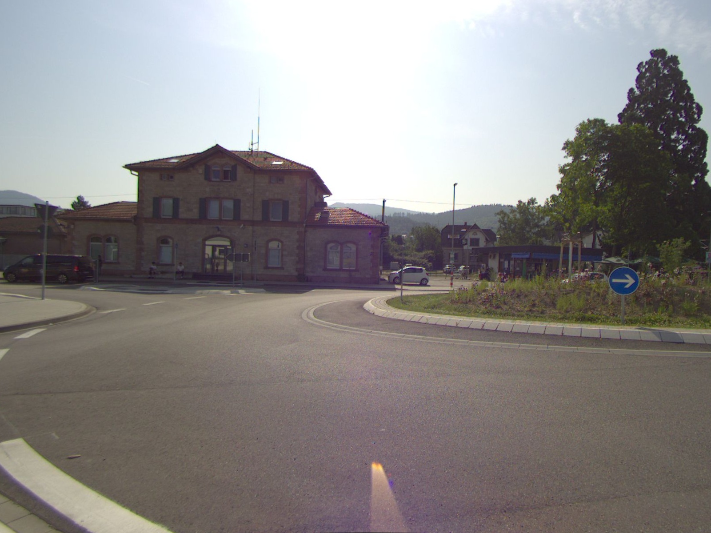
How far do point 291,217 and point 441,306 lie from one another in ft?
75.5

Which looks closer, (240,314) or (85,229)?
(240,314)

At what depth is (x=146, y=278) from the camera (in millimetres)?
32284

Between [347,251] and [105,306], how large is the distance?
21171 millimetres

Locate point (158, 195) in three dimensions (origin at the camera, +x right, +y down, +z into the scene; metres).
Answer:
(-16.04, -5.57, 36.34)

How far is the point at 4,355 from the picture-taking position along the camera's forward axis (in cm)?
807

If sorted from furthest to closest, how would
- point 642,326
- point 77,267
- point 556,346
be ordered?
point 77,267, point 642,326, point 556,346

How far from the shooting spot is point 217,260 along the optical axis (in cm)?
3590

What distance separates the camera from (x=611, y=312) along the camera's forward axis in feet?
36.6

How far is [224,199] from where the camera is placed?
36.0 metres

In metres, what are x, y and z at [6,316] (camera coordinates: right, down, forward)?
(-9.59, 1.31, 12.40)

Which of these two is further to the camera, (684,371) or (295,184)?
(295,184)

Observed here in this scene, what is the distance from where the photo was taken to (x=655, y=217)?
42.9 m

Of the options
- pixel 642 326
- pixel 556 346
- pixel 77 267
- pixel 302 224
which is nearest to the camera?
pixel 556 346

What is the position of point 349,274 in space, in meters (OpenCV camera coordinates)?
(-0.44, 0.66, 35.49)

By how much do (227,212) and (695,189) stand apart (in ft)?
171

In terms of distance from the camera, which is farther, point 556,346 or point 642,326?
point 642,326

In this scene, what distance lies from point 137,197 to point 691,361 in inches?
1505

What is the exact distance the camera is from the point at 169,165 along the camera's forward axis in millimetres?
35488

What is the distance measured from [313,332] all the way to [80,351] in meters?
4.46

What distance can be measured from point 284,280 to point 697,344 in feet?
96.3

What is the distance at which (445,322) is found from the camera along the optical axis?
35.2ft

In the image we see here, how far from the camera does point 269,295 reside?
21.9m
